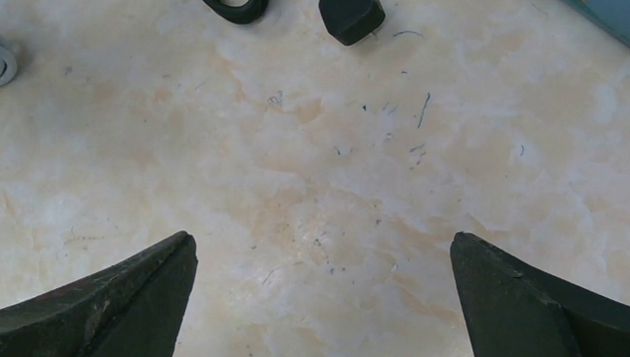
**Question:** From the camera's point of view, is the surface at column 587, row 134 more than 10 centimetres away? Reply YES or NO.
**Answer:** YES

**Question:** From the camera's point of view, is the surface at column 108, row 205 more than 50 centimetres away? Reply YES or NO.
**Answer:** NO

**Question:** From the camera's point of view, is the surface at column 86, row 257 more than 20 centimetres away? Reply YES or NO.
**Answer:** YES

**Question:** From the camera's point of view, is the surface at column 237, row 37 more than 10 centimetres away? Reply YES or NO.
**Answer:** YES

**Question:** From the camera's point of view, is the surface at column 116, row 146 more than 50 centimetres away? Reply YES or NO.
**Answer:** NO

